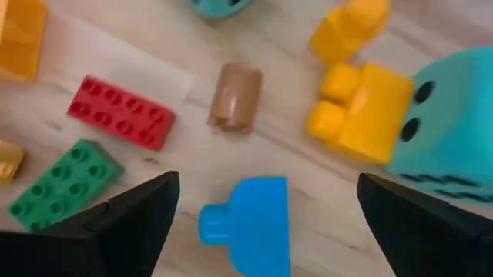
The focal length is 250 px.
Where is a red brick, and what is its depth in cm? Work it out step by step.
Pixel: (120, 113)
Edge pixels: (75, 93), (167, 133)
Size in the image = √((167 - 75)² + (133 - 93)²) = 100 px
True size ≈ 6.7 cm
Depth = focal length × true size / size in the image = 250 × 6.7 / 100 = 16.8 cm
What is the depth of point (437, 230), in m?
0.068
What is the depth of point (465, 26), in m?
0.223
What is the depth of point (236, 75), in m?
0.172
